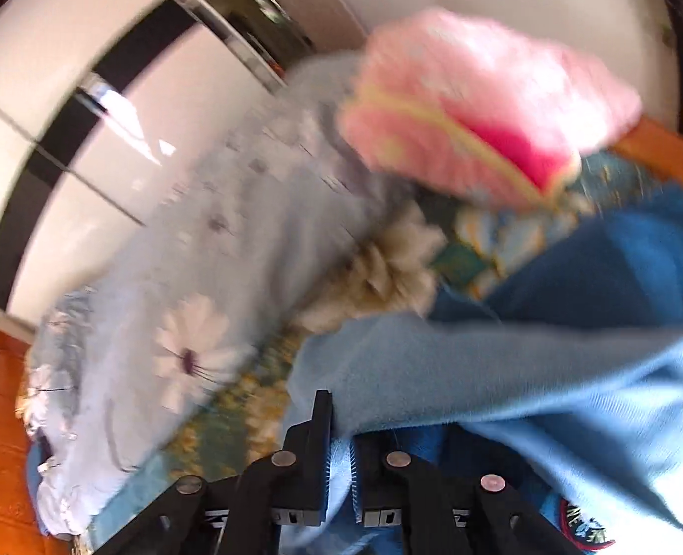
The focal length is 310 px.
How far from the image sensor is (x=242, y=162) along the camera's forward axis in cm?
73.5

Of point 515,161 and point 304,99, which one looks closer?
point 515,161

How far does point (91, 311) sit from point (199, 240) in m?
1.03

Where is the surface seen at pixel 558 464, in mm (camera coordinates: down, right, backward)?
(69, 87, -81)

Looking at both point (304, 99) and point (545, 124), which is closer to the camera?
point (545, 124)

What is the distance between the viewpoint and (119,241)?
1.34 metres

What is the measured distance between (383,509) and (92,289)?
1.69m

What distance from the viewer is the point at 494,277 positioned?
0.27 metres

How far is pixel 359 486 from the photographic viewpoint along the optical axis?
0.208 ft

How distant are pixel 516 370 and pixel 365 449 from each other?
0.07 meters

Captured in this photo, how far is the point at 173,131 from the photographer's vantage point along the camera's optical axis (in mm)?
1223

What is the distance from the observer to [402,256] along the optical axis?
339 millimetres

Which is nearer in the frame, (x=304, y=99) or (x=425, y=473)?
(x=425, y=473)

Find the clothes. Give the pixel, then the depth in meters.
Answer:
[503,375], 0.099 meters

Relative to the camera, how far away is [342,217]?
1.184ft

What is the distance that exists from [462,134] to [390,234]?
152mm

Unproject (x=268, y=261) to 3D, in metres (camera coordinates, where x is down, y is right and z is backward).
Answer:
(-0.021, -0.087, -0.363)

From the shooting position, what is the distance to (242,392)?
357 mm
